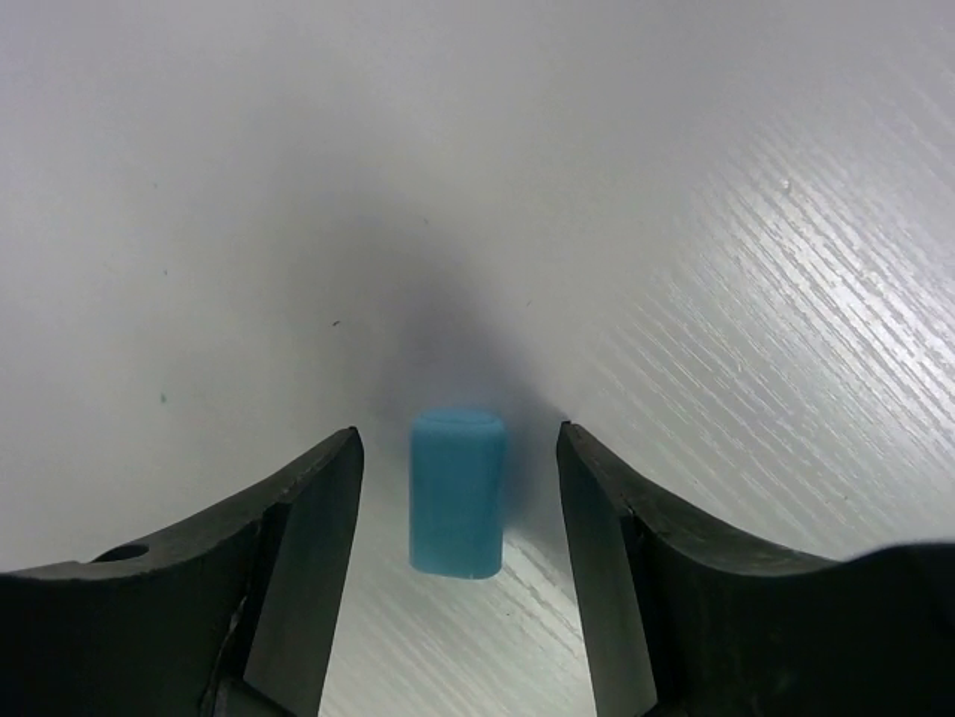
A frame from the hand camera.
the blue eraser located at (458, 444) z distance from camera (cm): 15
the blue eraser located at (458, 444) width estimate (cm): 2
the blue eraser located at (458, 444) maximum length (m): 0.04
